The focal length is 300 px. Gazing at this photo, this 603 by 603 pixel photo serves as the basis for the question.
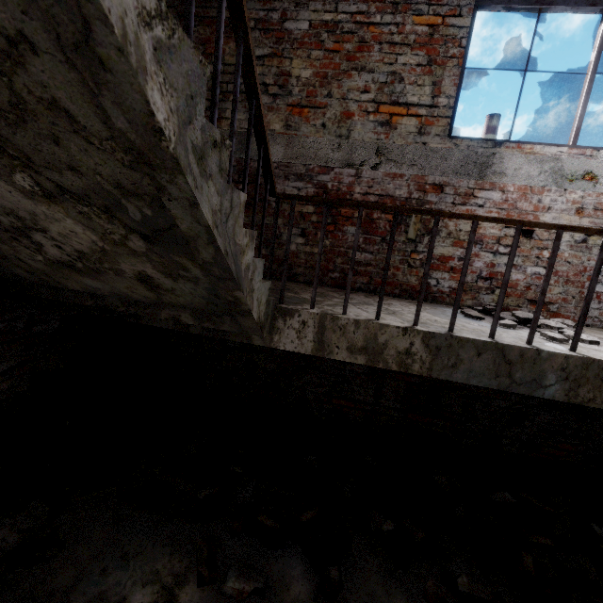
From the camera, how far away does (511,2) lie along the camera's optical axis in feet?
10.1

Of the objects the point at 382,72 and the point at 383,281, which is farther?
the point at 382,72

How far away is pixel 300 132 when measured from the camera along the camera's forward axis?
11.5ft

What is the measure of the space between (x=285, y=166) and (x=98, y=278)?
8.11 feet

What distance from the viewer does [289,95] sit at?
345 centimetres

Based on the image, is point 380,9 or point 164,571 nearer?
point 164,571

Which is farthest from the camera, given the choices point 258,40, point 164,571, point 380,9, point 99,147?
point 258,40

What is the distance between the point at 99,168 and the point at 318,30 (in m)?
3.52

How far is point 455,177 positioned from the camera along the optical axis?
3.31 metres

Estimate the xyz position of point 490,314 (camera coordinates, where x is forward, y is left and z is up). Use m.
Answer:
(3.08, -1.93, -0.13)

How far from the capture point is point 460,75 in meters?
3.25

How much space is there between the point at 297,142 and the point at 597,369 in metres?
3.40

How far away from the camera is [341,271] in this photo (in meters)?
3.66

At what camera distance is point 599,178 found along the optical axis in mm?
3094

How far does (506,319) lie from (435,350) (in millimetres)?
1048

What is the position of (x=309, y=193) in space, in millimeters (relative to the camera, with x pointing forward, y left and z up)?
(3584, -95, 1282)

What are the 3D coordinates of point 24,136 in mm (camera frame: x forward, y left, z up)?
(950, 871, 521)

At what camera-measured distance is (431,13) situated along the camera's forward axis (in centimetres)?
311

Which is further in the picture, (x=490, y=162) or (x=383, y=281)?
(x=490, y=162)

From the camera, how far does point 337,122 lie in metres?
3.42

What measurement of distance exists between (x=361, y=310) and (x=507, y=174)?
235cm

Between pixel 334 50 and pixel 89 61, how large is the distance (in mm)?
3606

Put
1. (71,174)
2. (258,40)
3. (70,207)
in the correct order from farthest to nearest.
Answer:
(258,40) > (70,207) > (71,174)
